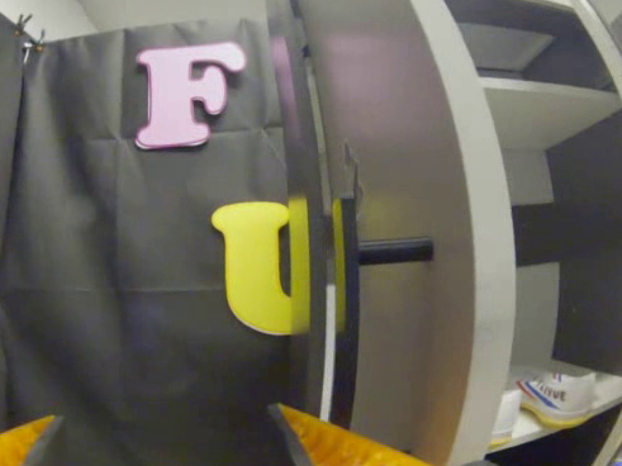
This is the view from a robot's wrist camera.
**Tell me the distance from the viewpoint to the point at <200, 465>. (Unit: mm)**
About 845mm

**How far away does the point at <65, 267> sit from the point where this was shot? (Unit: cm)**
About 82.9cm

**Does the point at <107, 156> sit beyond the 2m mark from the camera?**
No

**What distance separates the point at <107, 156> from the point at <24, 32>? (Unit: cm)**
About 61.8cm

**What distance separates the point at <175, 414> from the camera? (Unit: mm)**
About 843mm

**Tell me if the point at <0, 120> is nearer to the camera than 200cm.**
Yes

